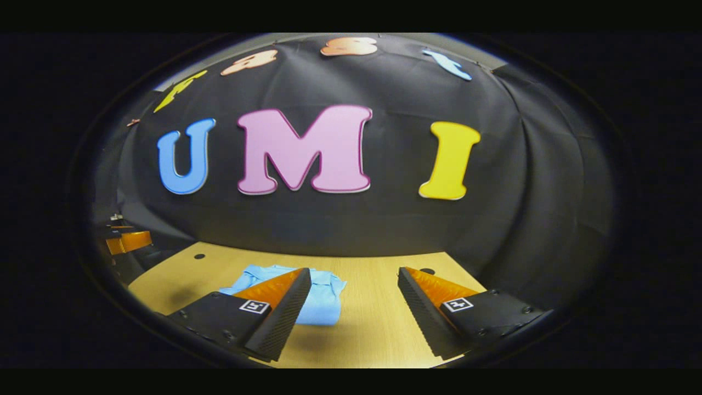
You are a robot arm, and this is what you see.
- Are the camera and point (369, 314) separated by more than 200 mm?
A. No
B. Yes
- B. Yes
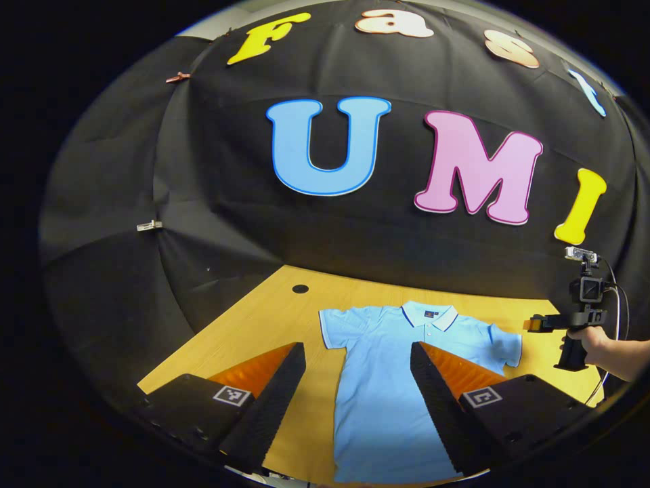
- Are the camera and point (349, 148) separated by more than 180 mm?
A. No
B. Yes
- B. Yes
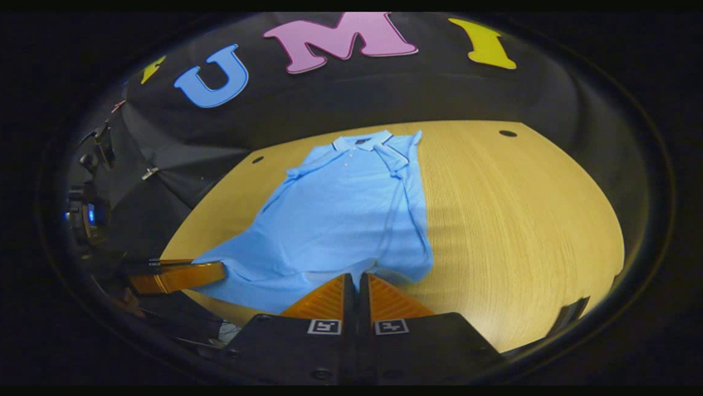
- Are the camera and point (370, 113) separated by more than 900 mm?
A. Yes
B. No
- B. No
